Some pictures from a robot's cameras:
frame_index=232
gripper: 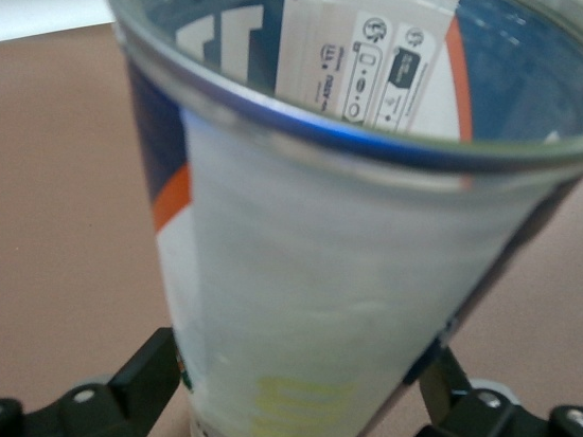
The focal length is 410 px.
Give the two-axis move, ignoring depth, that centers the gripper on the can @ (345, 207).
0.014 m to the right and 0.069 m up
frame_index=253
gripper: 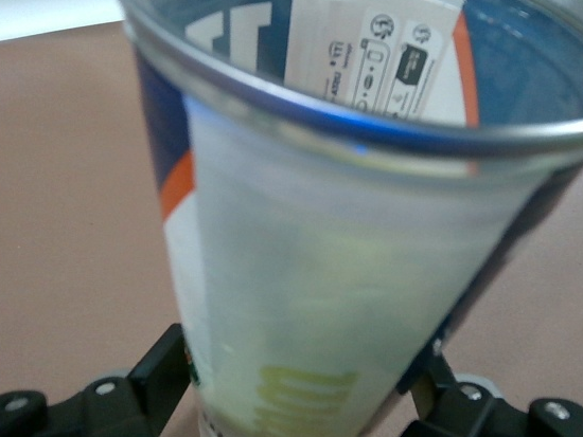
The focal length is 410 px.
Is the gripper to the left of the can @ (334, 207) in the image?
Yes
